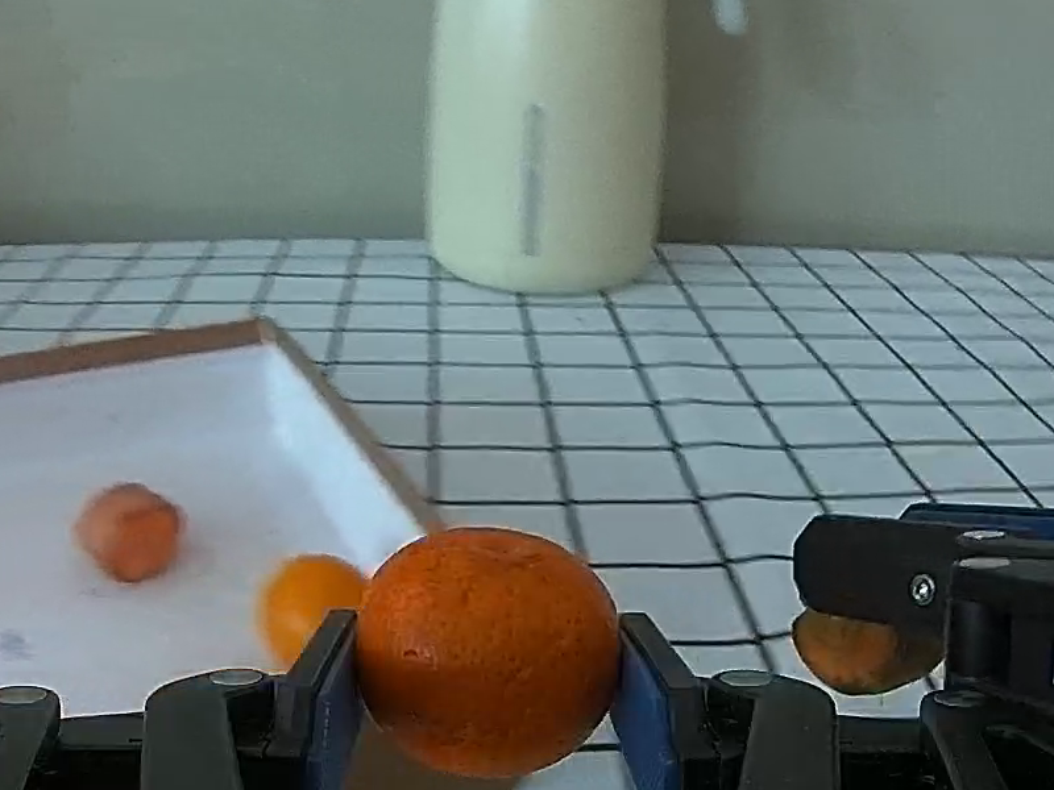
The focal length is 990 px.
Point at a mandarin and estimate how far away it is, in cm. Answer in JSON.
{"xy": [486, 632], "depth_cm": 12.5}
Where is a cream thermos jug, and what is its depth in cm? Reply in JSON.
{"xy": [544, 152], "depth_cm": 50.1}
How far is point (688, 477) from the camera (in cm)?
36.8
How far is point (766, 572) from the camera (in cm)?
31.1
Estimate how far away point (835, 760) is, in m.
0.083
